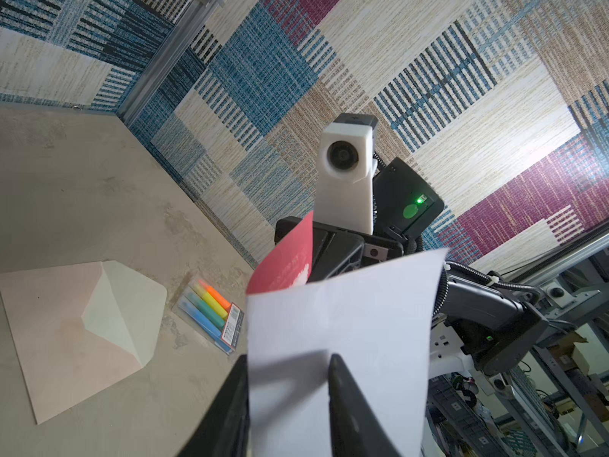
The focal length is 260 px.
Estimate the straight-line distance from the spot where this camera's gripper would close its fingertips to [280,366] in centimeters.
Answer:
1.0

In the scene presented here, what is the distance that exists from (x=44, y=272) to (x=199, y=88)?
0.52 meters

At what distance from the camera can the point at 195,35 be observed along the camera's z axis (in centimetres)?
60.7

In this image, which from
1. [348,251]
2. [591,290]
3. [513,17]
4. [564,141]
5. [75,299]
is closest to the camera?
[348,251]

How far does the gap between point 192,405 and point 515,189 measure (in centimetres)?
81.4

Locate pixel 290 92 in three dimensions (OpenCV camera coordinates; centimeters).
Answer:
(-3.6, -31.8, 62.8)

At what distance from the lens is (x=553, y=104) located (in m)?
0.59

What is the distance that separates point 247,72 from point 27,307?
0.59 meters

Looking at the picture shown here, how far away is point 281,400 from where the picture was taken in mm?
90

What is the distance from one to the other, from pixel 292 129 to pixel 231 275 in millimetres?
379

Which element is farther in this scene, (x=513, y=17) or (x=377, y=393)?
(x=513, y=17)

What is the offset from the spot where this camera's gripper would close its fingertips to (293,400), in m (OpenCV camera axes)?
(0.002, 0.009, -0.003)

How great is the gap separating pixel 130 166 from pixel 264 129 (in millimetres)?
327

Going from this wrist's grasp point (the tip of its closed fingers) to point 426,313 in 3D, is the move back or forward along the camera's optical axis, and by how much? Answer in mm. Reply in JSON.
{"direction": "forward", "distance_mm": 21}

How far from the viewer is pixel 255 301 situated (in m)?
0.08

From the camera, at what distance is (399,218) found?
26.2 centimetres

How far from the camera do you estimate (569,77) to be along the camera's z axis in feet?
1.88

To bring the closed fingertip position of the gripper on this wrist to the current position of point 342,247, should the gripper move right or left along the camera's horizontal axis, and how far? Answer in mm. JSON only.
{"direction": "right", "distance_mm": 32}

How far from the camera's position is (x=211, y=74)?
0.63 m

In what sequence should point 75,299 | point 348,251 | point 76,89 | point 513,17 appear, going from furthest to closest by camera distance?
point 513,17, point 76,89, point 75,299, point 348,251

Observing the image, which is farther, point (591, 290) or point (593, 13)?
point (591, 290)

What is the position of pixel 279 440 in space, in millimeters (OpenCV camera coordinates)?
(-9, 71, 94)

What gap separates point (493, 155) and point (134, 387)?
32.35 inches

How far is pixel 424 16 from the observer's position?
0.56 metres

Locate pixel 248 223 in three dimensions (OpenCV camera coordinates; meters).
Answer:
(-0.168, -0.016, 0.749)

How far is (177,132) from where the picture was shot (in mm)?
684

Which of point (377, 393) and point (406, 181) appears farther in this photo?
point (406, 181)
